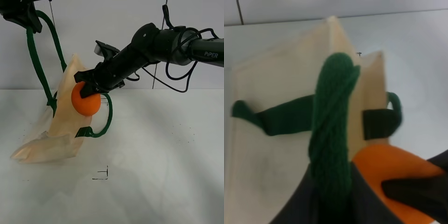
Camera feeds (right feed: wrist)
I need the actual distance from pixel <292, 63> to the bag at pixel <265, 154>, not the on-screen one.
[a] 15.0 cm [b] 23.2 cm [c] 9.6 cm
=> [a]
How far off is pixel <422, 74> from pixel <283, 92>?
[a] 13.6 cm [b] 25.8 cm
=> [b]
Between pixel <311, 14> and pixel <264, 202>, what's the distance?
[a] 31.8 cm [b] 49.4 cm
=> [a]
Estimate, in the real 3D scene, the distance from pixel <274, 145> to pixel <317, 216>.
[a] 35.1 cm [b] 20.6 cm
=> [a]
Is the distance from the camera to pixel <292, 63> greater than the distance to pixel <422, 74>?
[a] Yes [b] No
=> [b]
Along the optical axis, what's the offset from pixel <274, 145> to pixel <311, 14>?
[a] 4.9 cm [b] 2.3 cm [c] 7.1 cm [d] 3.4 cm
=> [c]
